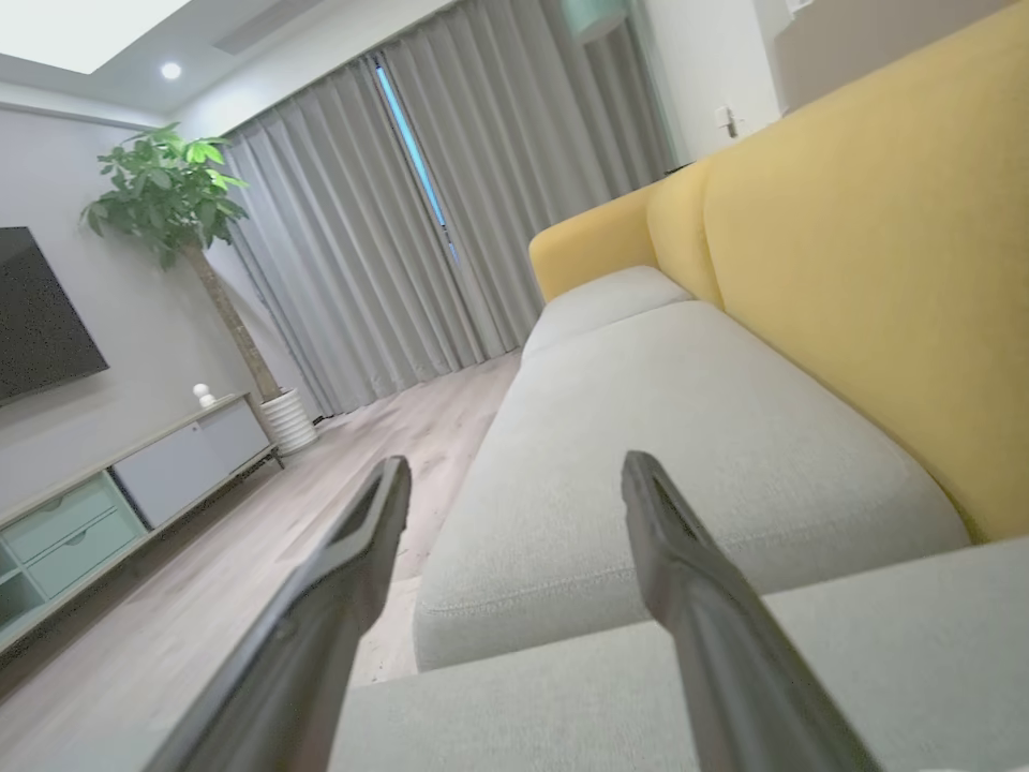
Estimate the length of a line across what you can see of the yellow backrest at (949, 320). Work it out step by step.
Actual span ≈ 39.3 cm
Opposite edges: (949, 38), (949, 494)
Apparent span = 494 - 38 = 456 px
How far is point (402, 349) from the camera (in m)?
3.800
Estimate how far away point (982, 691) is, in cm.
24.3
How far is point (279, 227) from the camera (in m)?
3.613
